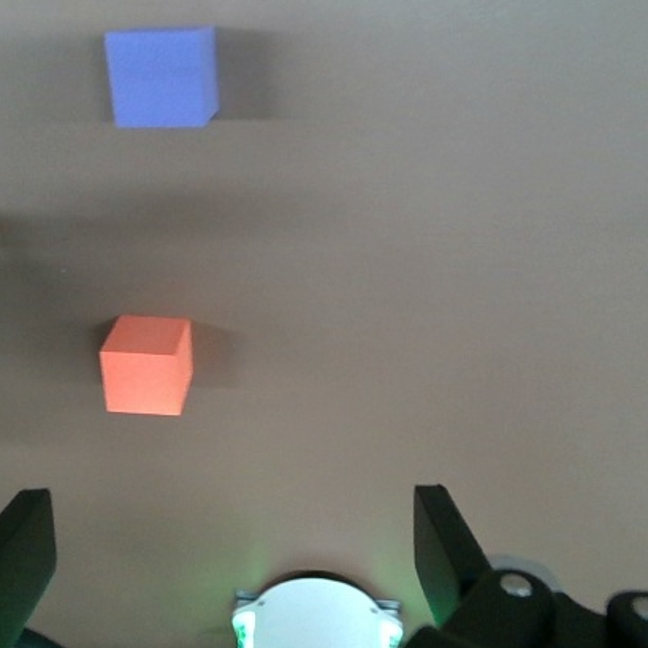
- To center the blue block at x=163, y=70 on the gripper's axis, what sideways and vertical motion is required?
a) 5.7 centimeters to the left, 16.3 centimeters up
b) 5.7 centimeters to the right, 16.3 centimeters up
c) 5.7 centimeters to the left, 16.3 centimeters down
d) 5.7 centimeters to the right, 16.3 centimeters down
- a)
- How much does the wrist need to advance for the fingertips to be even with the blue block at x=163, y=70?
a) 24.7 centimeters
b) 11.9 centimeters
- a)
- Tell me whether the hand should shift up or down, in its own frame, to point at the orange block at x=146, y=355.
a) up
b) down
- b)
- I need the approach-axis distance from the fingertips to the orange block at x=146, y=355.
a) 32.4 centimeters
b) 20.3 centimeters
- a)
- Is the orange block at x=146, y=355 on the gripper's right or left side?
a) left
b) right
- a)
